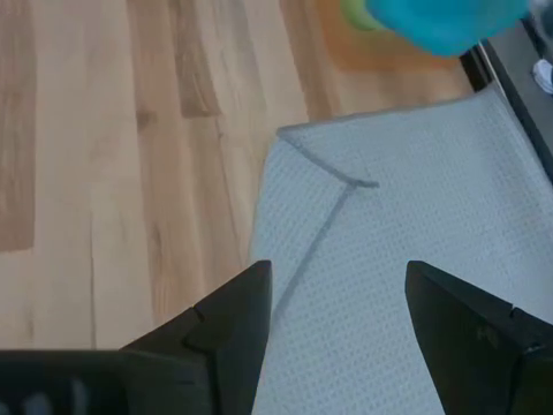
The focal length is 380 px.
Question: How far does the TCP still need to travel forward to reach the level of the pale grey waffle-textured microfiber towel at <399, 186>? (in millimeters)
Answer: 285 millimeters ahead.

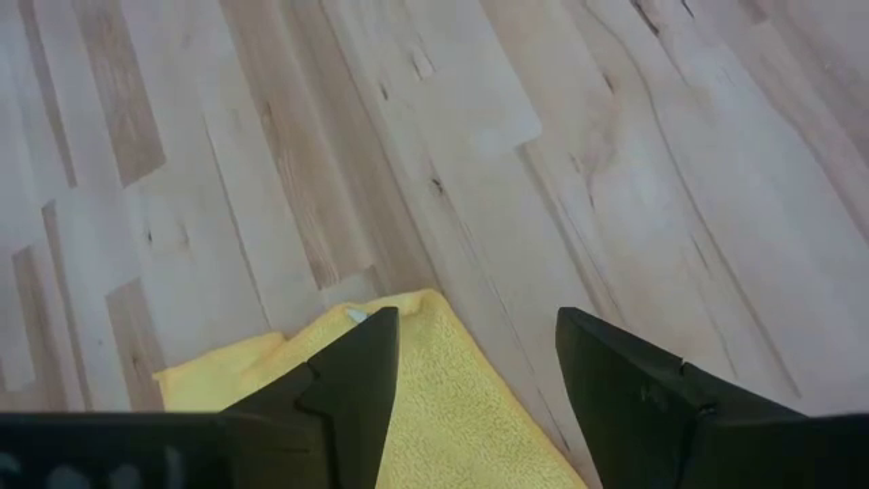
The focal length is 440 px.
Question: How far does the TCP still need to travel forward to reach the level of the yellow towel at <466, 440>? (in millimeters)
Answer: 104 millimeters ahead.

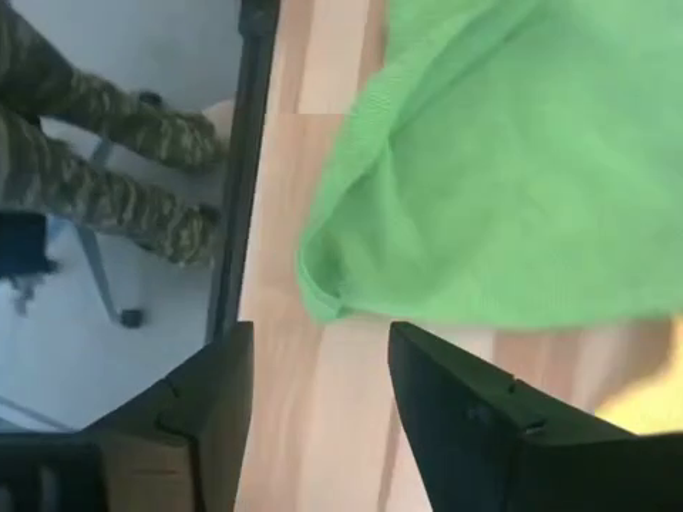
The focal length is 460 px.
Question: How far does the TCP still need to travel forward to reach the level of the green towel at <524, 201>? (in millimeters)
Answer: 122 millimeters ahead.

